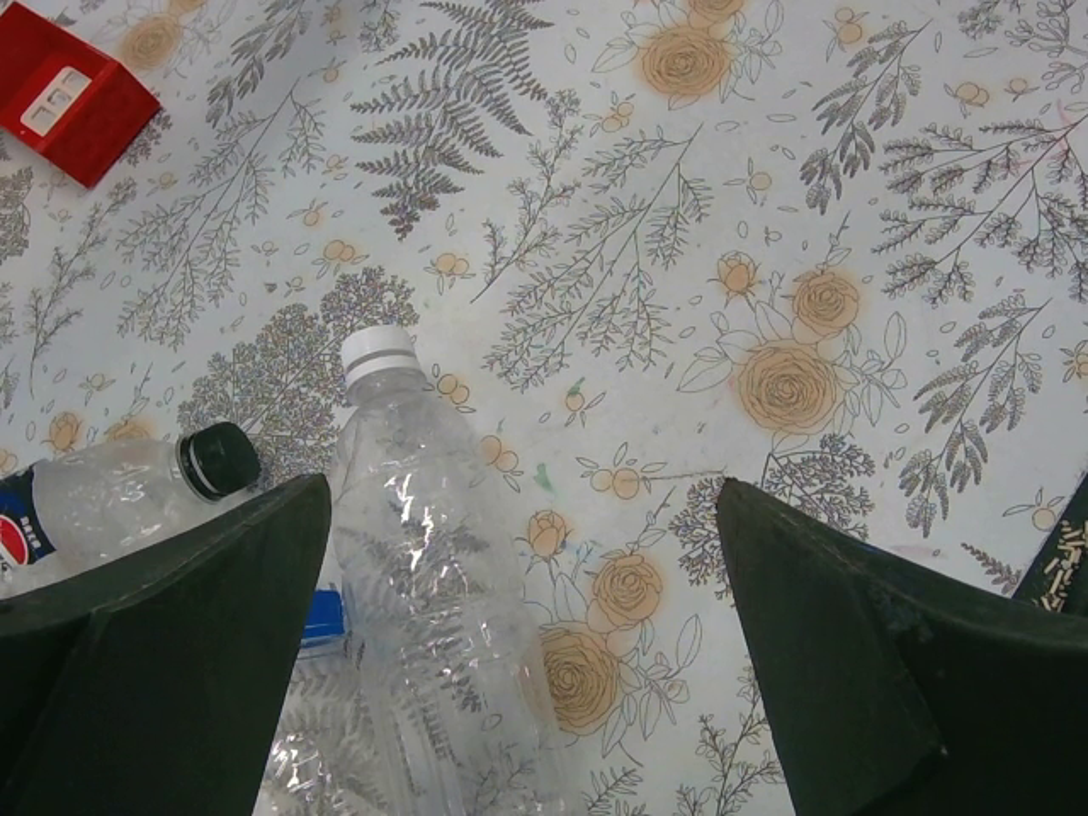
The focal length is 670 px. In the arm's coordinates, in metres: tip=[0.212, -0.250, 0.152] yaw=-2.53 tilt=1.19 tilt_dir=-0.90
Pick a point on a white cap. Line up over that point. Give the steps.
White cap: pixel (371, 349)
Spot straight below the gripper: (578, 554)
Offset right in the picture ≈ -0.076 m
Offset up in the picture ≈ 0.075 m
Picture right, in the arm's axes = (cos(yaw), sin(yaw)) = (cos(-2.53), sin(-2.53)) = (-0.819, -0.574)
Picture up, in the arm's axes = (-sin(yaw), cos(yaw)) = (0.574, -0.819)
Move = offset right × picture right + offset up × picture up = -0.076 × (-0.819, -0.574) + 0.075 × (0.574, -0.819) = (0.105, -0.018) m
Target = tip + move = (0.212, -0.250) + (0.105, -0.018) = (0.317, -0.268) m
Length of the move = √(0.105² + (-0.018)²) = 0.107 m
Already lined up (within 0.02 m)? 0.107 ≥ 0.02, so no
